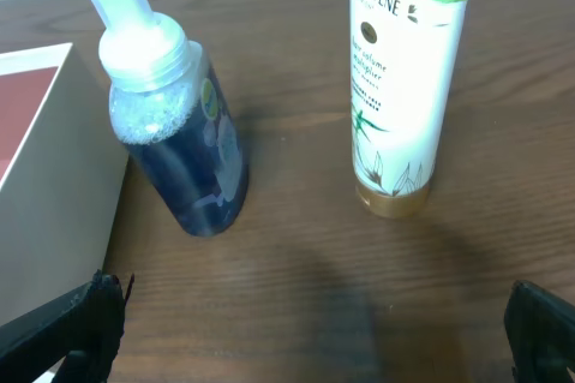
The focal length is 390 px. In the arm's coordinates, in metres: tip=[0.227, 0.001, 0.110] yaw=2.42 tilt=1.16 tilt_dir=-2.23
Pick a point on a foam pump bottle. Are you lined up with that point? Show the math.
Foam pump bottle: at (168, 109)
Going straight down, the gripper lands: below the picture
Error right in the picture ~ -0.075 m
Error up in the picture ~ 0.109 m
Picture right, in the arm's axes = (cos(yaw), sin(yaw)) = (cos(2.42), sin(2.42)) = (-0.751, 0.661)
Picture up, in the arm's axes = (-sin(yaw), cos(yaw)) = (-0.661, -0.751)
Move = error right * picture right + error up * picture up = -0.075 * (-0.751, 0.661) + 0.109 * (-0.661, -0.751) = (-0.016, -0.131) m
New position = tip + move = (0.227, 0.001) + (-0.016, -0.131) = (0.211, -0.130) m
Distance to move = sqrt((-0.016)**2 + (-0.131)**2) = 0.132 m
Lined up (within 0.02 m)? 0.132 >= 0.02, so no
